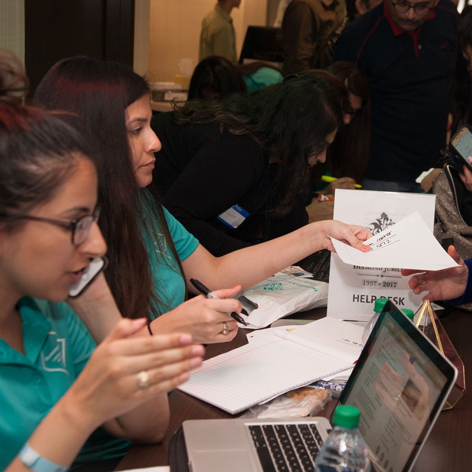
From the viewpoint of this photo, the spiral notebook at (275,364) is 1.78 meters away.
Measured end to end, the spiral notebook at (275,364) is approximately 0.33 meters.
The scene depth at the plastic bag at (292,404) is 1.66 meters.
The actual distance between the plastic bag at (292,404) and the spiral notebook at (275,364) is close to 0.14 meters.
